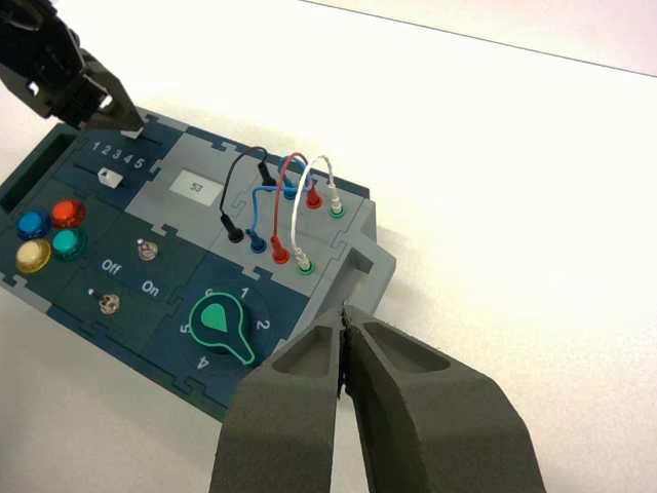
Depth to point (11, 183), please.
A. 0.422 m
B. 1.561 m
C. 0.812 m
A
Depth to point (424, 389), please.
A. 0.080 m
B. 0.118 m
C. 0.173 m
A
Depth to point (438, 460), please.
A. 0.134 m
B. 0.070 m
B
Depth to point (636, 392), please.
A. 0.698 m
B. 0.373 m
B
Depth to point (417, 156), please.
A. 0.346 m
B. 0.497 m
B
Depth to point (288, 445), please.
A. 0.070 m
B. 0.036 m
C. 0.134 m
A
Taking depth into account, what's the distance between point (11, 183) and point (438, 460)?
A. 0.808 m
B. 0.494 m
B
